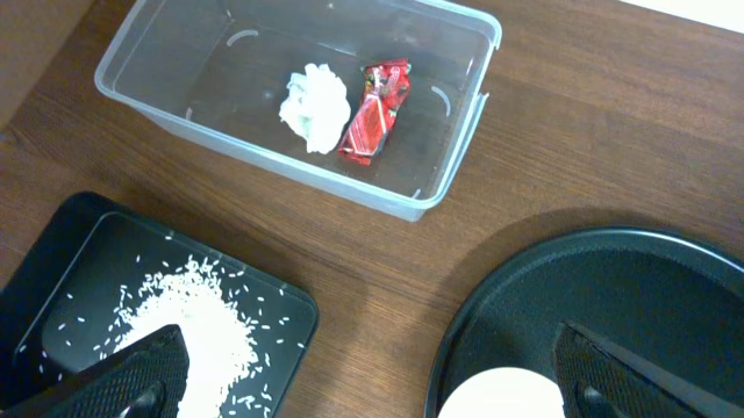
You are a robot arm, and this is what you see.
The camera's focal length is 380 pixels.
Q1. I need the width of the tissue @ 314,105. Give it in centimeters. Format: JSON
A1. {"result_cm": 6.9}

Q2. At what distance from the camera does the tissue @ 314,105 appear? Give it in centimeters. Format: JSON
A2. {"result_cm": 37.3}

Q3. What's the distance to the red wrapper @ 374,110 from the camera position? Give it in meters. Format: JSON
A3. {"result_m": 0.372}

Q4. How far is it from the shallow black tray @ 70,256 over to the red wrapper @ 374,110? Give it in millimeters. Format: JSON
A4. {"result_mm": 335}

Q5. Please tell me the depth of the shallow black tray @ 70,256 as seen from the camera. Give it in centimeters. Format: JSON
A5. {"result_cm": 37.2}

